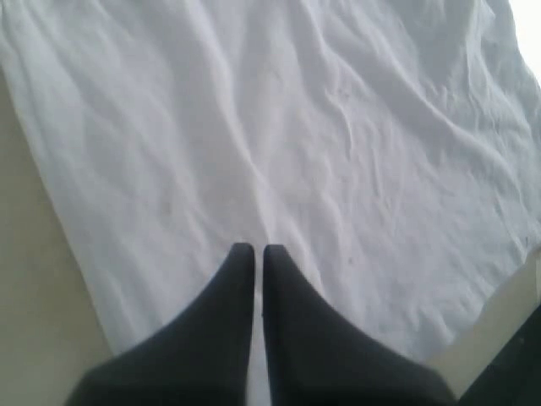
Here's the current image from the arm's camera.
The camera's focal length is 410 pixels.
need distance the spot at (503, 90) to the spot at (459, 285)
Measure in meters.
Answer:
Approx. 0.193 meters
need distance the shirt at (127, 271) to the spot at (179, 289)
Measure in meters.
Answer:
Approx. 0.028 meters
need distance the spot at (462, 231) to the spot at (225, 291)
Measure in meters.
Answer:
Approx. 0.297 meters
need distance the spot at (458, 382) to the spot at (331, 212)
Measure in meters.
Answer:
Approx. 0.169 meters
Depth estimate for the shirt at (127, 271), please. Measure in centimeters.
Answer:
Approx. 19.7 centimeters
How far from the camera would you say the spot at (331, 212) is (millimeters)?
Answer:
Approx. 265 millimeters
